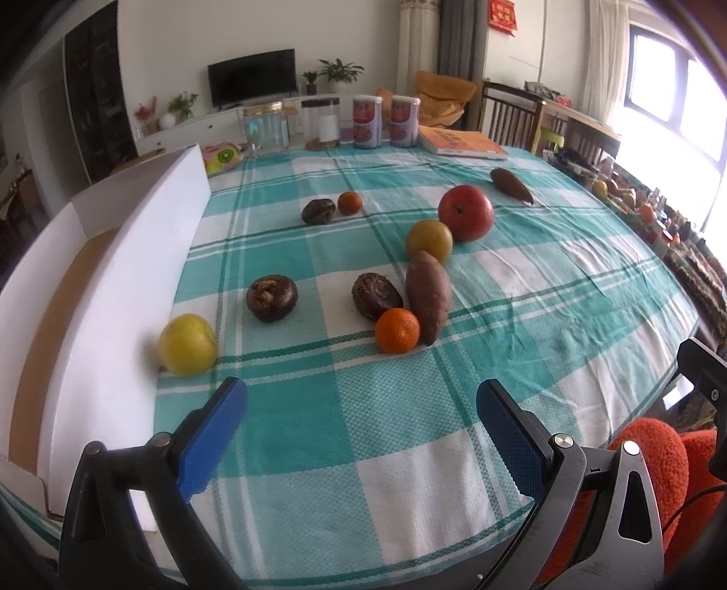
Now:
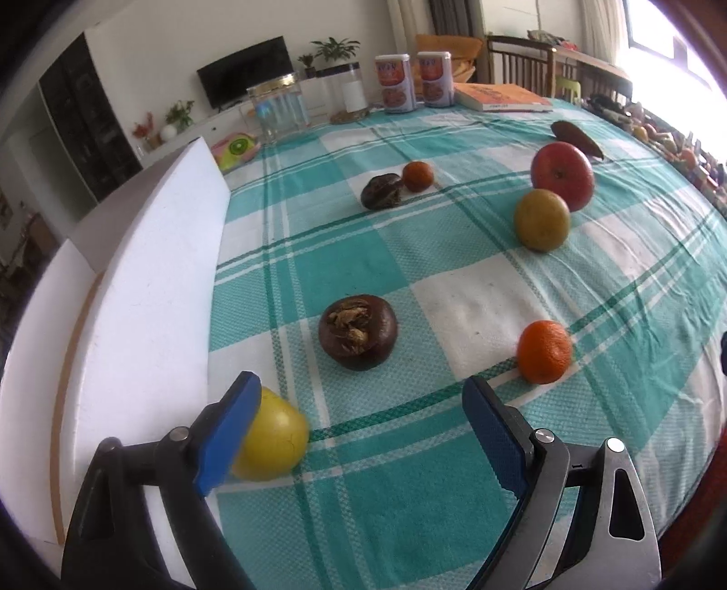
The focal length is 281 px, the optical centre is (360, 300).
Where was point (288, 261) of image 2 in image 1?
[240, 251]
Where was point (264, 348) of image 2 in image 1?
[211, 303]
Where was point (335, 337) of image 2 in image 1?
[254, 297]
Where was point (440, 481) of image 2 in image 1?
[301, 399]
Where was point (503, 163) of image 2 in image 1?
[427, 199]
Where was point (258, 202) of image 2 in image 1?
[230, 205]
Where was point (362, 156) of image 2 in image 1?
[317, 182]
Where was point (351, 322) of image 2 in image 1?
[266, 287]
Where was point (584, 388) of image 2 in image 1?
[429, 362]
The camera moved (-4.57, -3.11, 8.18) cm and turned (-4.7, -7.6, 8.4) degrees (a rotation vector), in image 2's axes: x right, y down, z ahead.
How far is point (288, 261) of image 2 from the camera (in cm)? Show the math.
Match in image 1: (240, 251)
Lens distortion: too large to triangulate
Depth ≈ 22.8 cm
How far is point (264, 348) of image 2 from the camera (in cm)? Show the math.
Match in image 1: (211, 303)
Lens distortion: too large to triangulate
Depth ≈ 17.9 cm
